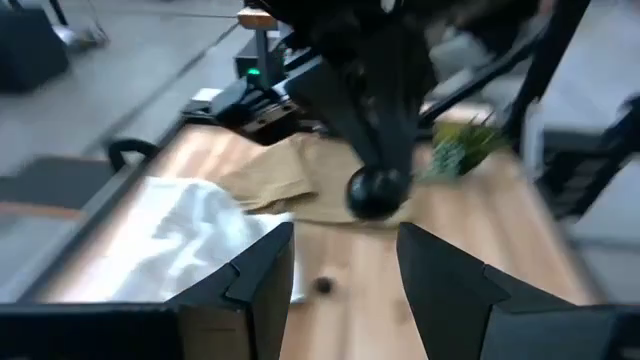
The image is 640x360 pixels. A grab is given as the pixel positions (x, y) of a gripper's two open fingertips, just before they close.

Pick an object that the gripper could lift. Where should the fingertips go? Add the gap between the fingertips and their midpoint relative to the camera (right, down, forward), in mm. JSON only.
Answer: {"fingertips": [[322, 275], [328, 299]], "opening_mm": 38, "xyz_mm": [4, 142, 440]}

